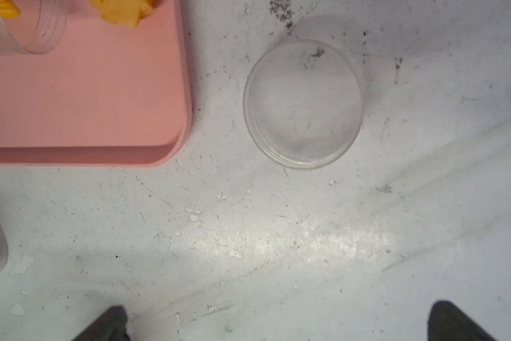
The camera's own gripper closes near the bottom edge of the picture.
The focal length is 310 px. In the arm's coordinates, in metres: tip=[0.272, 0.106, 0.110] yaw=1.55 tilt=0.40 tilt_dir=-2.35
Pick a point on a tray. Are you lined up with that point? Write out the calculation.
Tray: pixel (28, 102)
Spot straight below the gripper: (327, 202)
Gap right in the picture: about -0.220 m
Gap up in the picture: about 0.049 m
Picture right, in the arm's axes = (cos(yaw), sin(yaw)) = (cos(1.55), sin(1.55)) = (0.021, 1.000)
Picture up, in the arm's axes = (-sin(yaw), cos(yaw)) = (-1.000, 0.021)
Move = gap right * picture right + gap up * picture up = -0.220 * (0.021, 1.000) + 0.049 * (-1.000, 0.021) = (-0.054, -0.219) m
Goal = tip + move = (0.272, 0.106) + (-0.054, -0.219) = (0.218, -0.113) m
Distance to move = sqrt((-0.054)^2 + (-0.219)^2) = 0.226 m
Lined up (within 0.02 m)? 0.226 >= 0.02, so no
